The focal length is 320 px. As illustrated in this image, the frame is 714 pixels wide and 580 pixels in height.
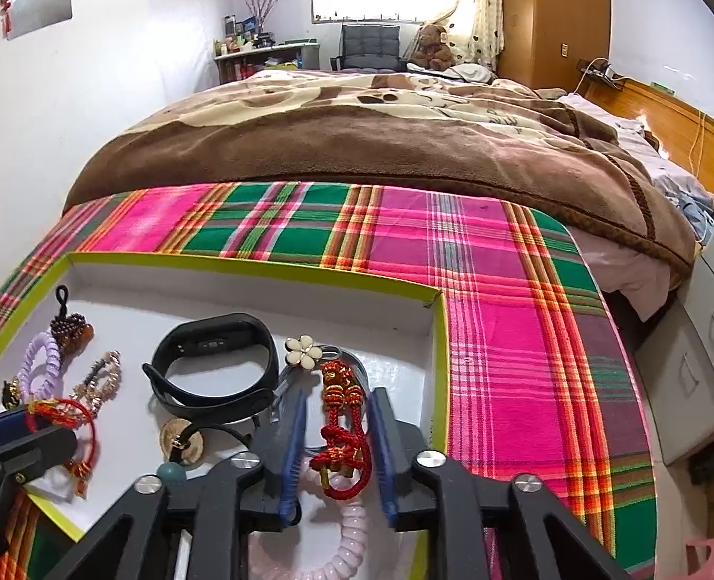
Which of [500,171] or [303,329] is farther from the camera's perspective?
[500,171]

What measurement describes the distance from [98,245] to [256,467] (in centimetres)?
30.5

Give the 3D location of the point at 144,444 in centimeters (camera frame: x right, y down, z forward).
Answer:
(-9.9, 7.1, 11.5)

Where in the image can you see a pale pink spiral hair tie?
[329, 568]

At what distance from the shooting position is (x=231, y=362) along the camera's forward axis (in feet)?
0.497

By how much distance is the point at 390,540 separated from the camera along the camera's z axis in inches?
3.72

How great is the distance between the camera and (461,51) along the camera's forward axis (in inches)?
77.37

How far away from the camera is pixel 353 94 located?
0.876 meters

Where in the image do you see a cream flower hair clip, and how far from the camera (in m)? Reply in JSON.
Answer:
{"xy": [304, 352], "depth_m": 0.141}

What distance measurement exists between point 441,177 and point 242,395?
52.7cm

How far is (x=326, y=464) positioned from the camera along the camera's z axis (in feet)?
0.331

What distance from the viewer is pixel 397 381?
0.147 metres

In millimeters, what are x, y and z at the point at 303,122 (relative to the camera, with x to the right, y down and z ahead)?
(-113, -376, 647)

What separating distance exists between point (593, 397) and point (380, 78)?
133.5 centimetres

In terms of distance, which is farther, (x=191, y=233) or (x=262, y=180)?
(x=262, y=180)

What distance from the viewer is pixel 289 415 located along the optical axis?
0.315ft

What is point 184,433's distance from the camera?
4.39 inches

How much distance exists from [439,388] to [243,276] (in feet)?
0.373

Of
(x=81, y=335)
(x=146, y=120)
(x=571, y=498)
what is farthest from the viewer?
(x=146, y=120)
